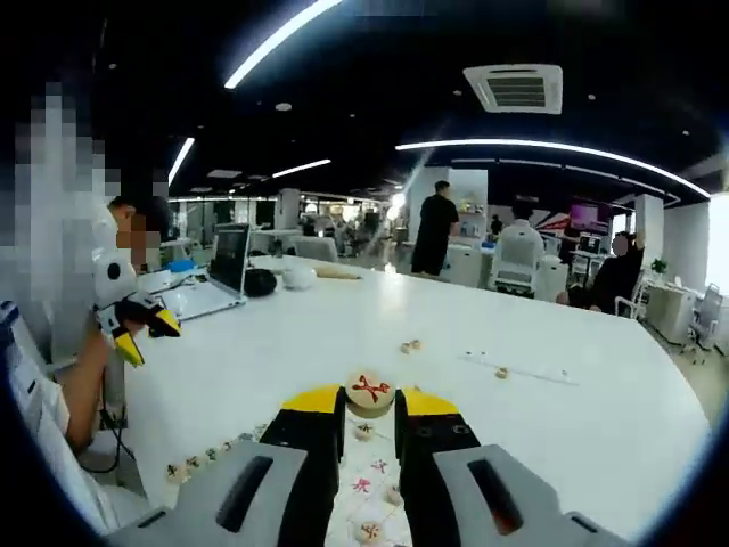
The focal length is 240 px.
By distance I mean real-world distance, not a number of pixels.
<question>What is the Euclidean distance between point x=243, y=417 and point x=334, y=415?</question>
<answer>Estimated: 296 mm.</answer>
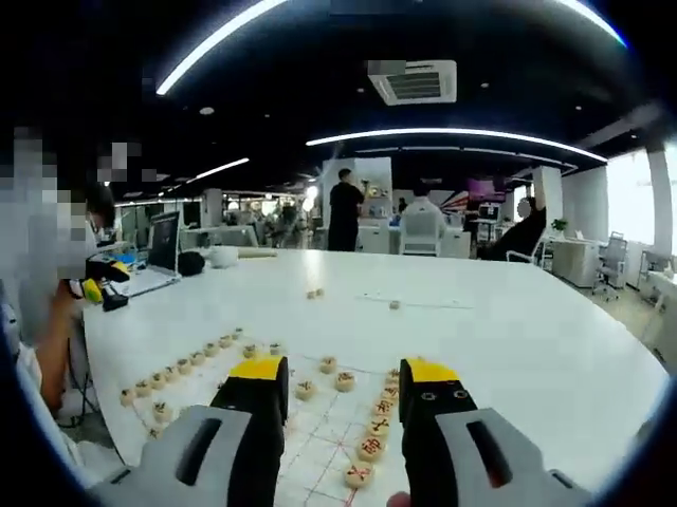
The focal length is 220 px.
<question>What is the Euclidean distance between point x=395, y=151 and point x=418, y=139?</question>
<answer>Estimated: 787 mm.</answer>
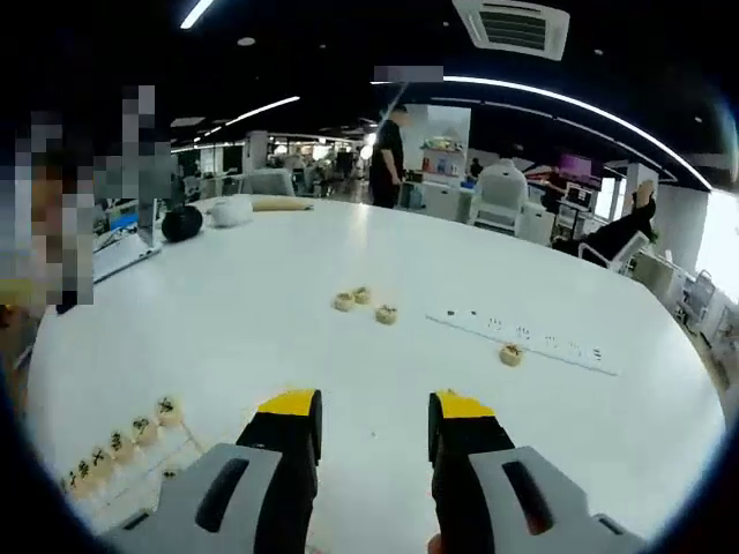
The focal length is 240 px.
<question>What is the Euclidean distance between point x=447, y=402 and point x=276, y=287?</question>
<answer>Estimated: 306 mm.</answer>
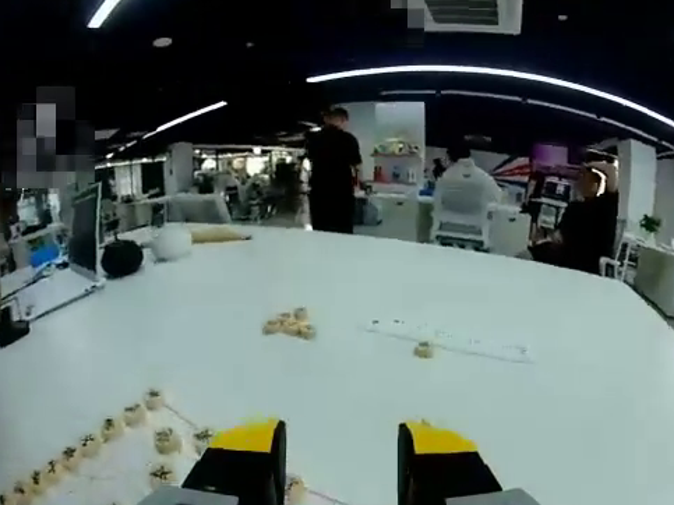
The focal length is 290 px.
<question>What is the Euclidean distance between point x=290, y=461 and point x=398, y=420?</question>
<answer>Estimated: 111 mm.</answer>
